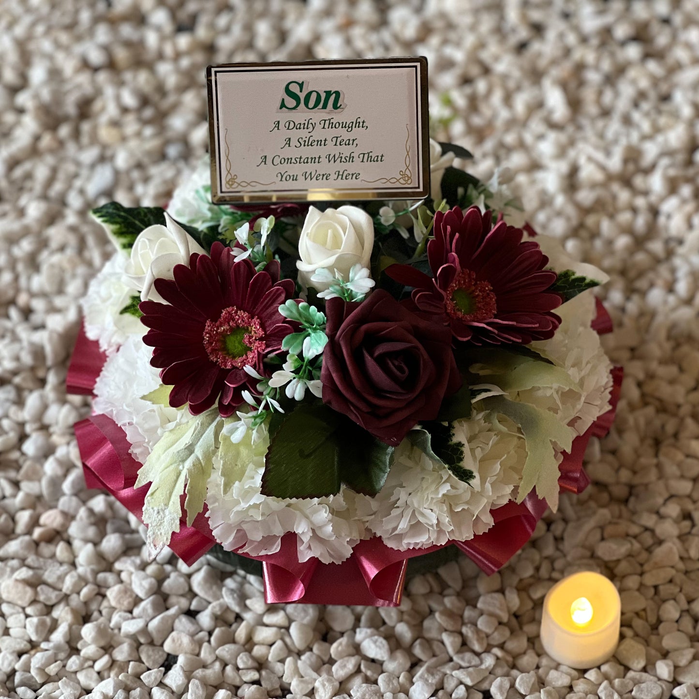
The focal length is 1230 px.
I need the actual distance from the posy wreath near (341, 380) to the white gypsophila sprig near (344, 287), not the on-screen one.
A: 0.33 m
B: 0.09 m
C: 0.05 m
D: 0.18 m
C

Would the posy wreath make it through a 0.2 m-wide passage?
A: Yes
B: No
B

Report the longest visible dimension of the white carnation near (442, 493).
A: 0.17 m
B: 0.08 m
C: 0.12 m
B

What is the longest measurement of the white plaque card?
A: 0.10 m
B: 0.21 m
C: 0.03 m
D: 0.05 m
A

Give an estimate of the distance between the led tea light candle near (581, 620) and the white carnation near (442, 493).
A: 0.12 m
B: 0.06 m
A

